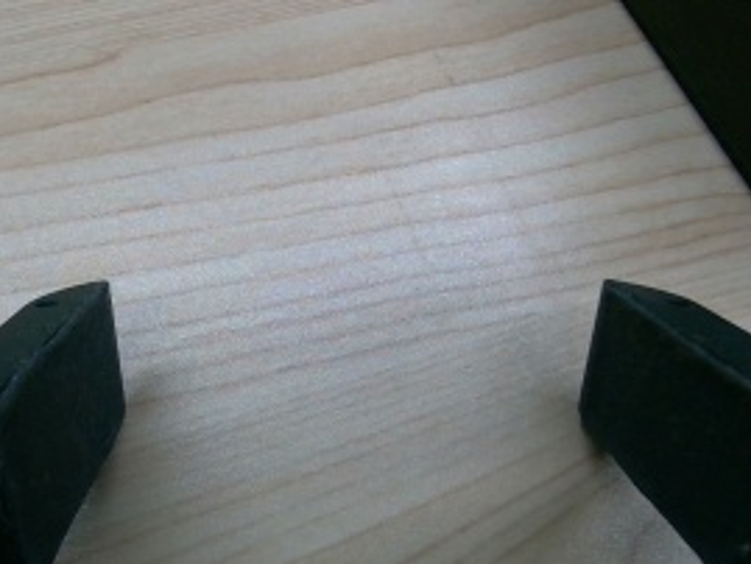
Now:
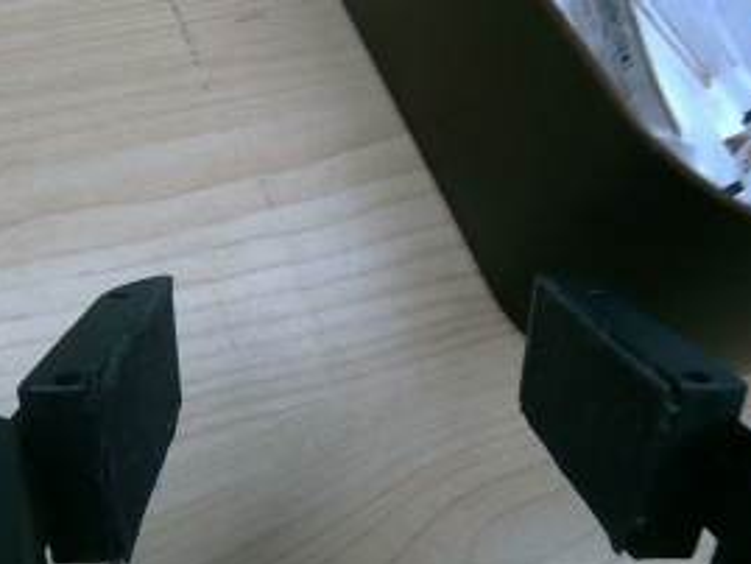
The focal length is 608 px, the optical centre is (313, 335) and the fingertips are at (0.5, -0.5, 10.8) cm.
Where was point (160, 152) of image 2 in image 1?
[313, 24]
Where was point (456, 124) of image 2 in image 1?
out of view
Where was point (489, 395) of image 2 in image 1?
out of view
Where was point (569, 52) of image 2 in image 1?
out of view
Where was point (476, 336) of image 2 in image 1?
[733, 242]
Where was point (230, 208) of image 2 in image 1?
[402, 85]
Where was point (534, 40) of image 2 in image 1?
out of view
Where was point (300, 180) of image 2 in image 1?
[485, 55]
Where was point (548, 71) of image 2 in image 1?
out of view
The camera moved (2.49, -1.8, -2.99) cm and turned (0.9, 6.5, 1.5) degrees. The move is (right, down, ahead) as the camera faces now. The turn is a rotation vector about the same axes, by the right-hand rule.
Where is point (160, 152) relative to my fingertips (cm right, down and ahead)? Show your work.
Match in image 1: (313, 24)
Lens distortion: small
Corrected for the turn = (313, 24) rotated by (-0.9, -6.5, -1.5) degrees = (236, 35)
Parallax in y = 35 - 152 = -117 px
Pixels from centre = 35 - 335 = -300 px
Depth = (focal length × move down - pixels from centre × move ahead) / parallax = (608 × (-1.8) - (-300) × (-2.99)) / (-117) = (-1094.4 - 897) / (-117) = -1991.4 / (-117) = 17.0 cm
Right of the camera = (x - centre x) × depth / focal length = (160 - 313) × 17.0 / 608 = -4.3 cm
Down from the camera = (y - centre y) × depth / focal length = (152 - 335) × 17.0 / 608 = -5.1 cm
From the fingertips = (right, down, depth) - fingertips = (-4.3, -5.1, 17.0) - (0.5, -0.5, 10.8) = (-4.8, -4.6, 6.2) cm
Between the fingers? no
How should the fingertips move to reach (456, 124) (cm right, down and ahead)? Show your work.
Match in image 1: out of view, so can't triangulate
Depth ≈ 15.4 cm
Right of the camera = (x - centre x) × depth / focal length = (456 - 313) × 15.4 / 608 = 3.6 cm
Down from the camera = (y - centre y) × depth / focal length = (124 - 335) × 15.4 / 608 = -5.3 cm
From the fingertips = (right, down, depth) - fingertips = (3.6, -5.3, 15.4) - (0.5, -0.5, 10.8) = (3.1, -4.8, 4.6) cm
Between the fingers? no
